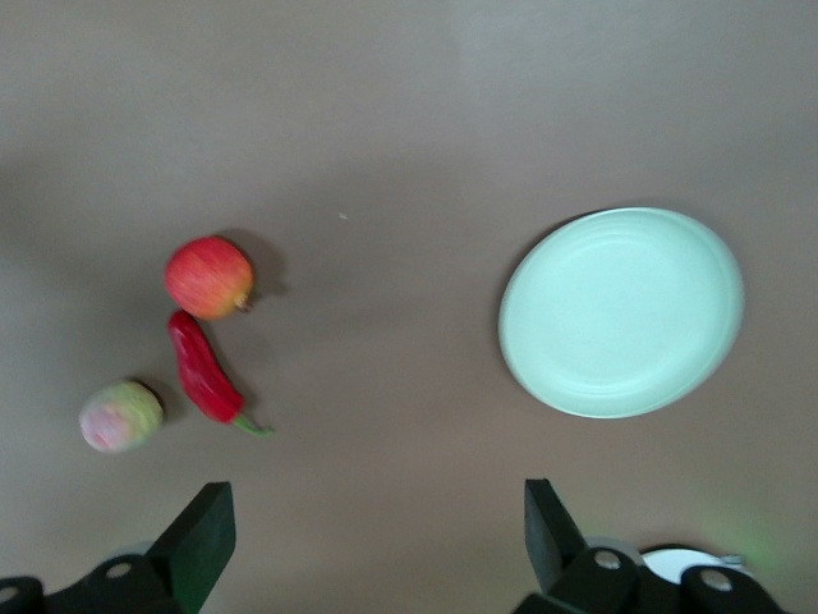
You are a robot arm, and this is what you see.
The real-world distance between the red fruit located at (208, 274) and the pale green plate located at (620, 310) is approximately 15.9 in.
Edge to edge, the red fruit located at (208, 274) spans 3.1 in.
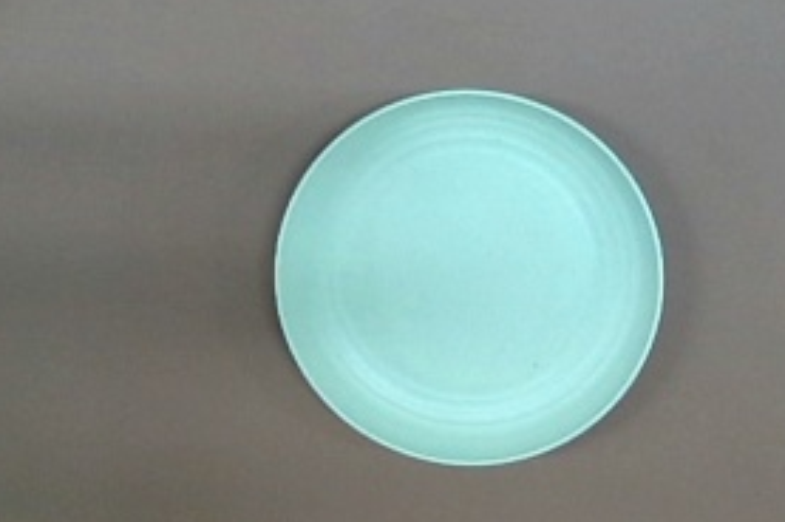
Edge to edge, the green plate located at (469, 245) spans 8.8 in.
